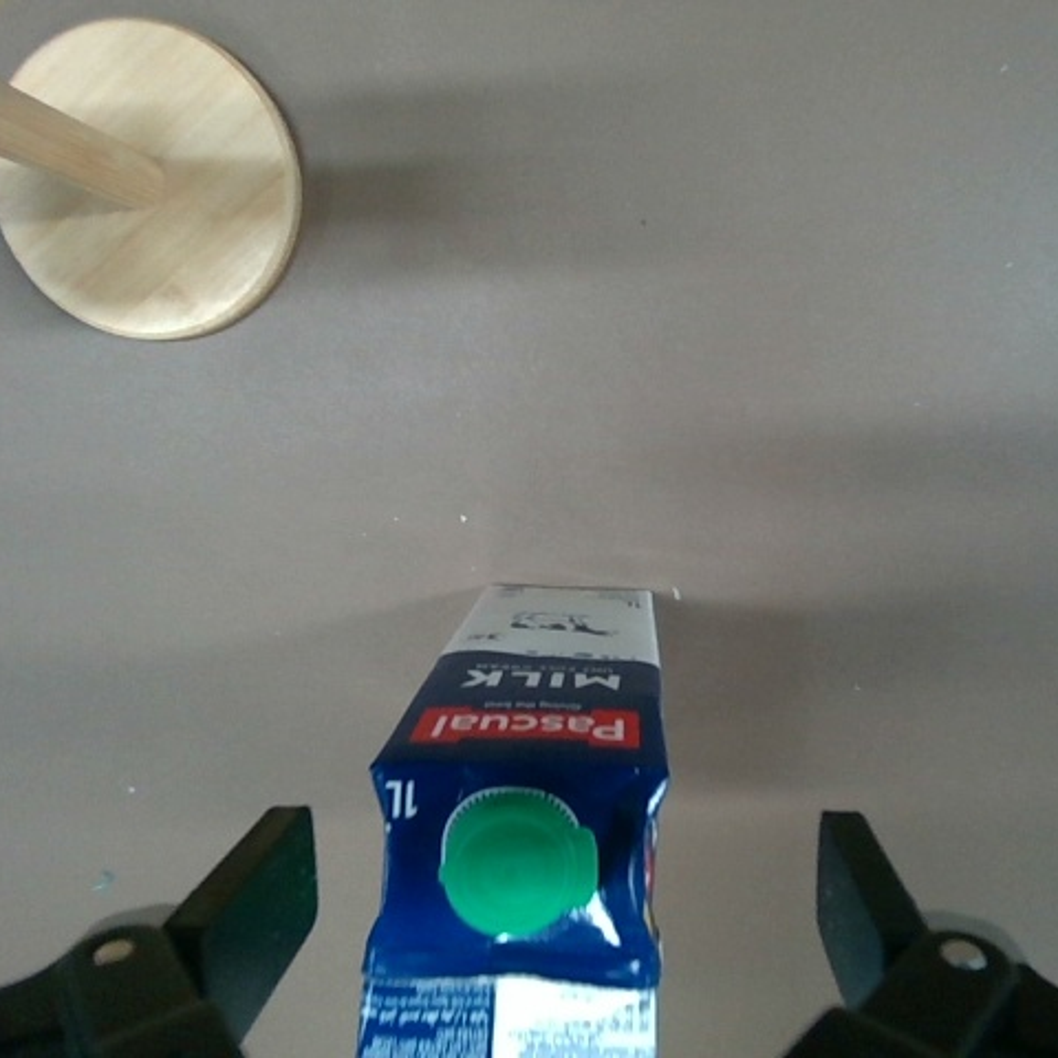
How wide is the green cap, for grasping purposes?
approximately 34 mm
